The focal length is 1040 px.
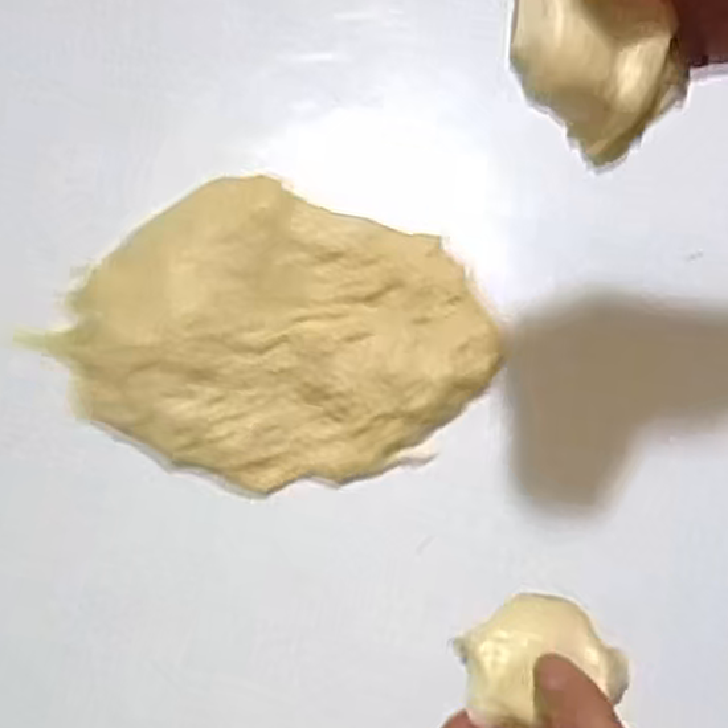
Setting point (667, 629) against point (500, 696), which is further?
point (667, 629)

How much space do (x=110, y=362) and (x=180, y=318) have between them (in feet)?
0.160

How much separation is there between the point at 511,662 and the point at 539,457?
0.215 meters

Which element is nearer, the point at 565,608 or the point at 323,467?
the point at 565,608

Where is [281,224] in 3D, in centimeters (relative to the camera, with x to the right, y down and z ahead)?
(-4.9, -8.3, 61.9)

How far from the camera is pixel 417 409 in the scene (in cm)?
59.1

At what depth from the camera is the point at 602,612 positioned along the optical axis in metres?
0.608

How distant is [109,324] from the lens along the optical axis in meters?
0.598

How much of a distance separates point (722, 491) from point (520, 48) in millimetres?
330

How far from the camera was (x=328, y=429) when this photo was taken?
593mm

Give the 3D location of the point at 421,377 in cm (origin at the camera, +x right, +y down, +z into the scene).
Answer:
(3.3, 0.8, 59.1)

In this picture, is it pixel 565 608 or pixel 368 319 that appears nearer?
pixel 565 608

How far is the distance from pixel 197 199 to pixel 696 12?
306mm

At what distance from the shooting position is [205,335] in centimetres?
59.1

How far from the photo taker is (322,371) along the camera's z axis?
1.952 feet

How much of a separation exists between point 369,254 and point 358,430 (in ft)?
0.347

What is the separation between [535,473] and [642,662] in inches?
4.81

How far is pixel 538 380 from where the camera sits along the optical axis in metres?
0.617

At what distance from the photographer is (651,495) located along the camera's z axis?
1.990 feet

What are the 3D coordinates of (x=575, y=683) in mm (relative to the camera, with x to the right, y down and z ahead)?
(77, 117, 383)

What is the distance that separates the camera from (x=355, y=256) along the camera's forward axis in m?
0.617
